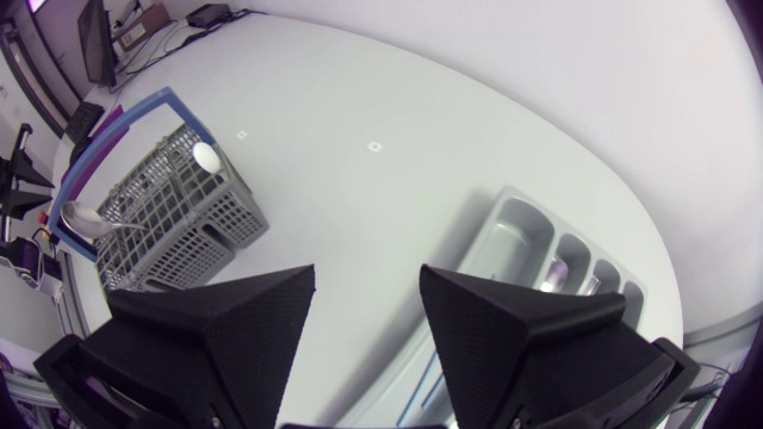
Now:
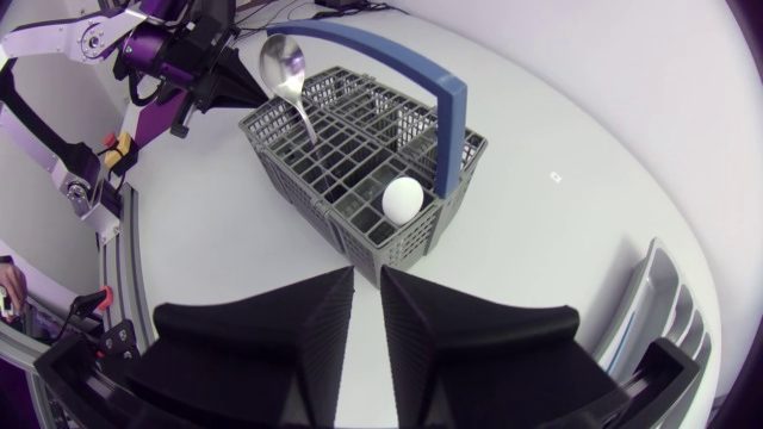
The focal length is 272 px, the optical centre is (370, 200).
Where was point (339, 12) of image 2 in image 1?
[205, 31]
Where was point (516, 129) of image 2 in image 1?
[337, 108]
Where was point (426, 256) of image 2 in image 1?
[239, 257]
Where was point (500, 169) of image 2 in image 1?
[310, 157]
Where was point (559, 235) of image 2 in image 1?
[373, 209]
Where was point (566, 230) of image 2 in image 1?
[383, 202]
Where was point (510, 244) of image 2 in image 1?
[313, 231]
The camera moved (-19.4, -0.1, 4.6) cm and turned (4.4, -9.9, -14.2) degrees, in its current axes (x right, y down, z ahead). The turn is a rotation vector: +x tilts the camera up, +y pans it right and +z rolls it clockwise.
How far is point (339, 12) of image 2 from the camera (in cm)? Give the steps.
Same point in image 1: (205, 31)
Lens distortion: too large to triangulate
Estimated depth: about 77.9 cm
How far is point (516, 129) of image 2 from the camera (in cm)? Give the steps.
Same point in image 1: (337, 108)
Lens distortion: too large to triangulate
Estimated depth: about 40.7 cm
